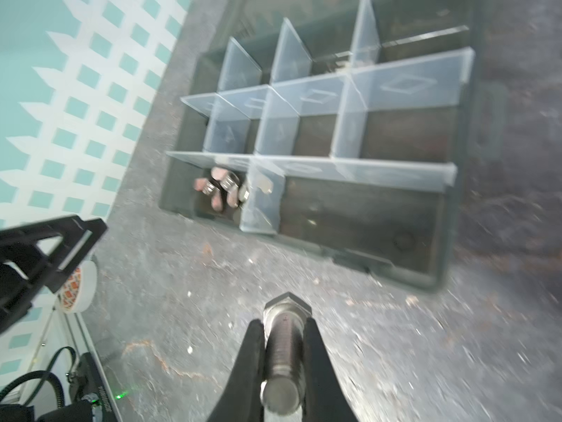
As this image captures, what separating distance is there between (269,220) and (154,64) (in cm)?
50.7

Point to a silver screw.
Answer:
[287, 308]

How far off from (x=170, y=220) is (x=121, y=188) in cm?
19.4

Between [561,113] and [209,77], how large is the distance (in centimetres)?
34.6

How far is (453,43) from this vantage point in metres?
0.183

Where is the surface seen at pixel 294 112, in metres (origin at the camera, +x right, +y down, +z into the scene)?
(0.014, -0.097, 0.244)

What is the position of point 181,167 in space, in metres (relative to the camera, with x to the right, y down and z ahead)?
(-0.130, -0.054, 0.308)

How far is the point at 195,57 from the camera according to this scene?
40.6 cm

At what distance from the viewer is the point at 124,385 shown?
35.2 centimetres

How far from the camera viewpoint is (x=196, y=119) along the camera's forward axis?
0.313 metres

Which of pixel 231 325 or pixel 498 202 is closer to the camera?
pixel 498 202

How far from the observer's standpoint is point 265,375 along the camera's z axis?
68 millimetres

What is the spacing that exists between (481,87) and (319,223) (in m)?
0.158

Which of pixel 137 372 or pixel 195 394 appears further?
pixel 137 372

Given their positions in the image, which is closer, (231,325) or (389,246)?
(389,246)

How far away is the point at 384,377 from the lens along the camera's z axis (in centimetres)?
17.8

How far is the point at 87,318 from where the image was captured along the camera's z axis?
45.1cm

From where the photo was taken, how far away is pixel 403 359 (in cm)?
17.3
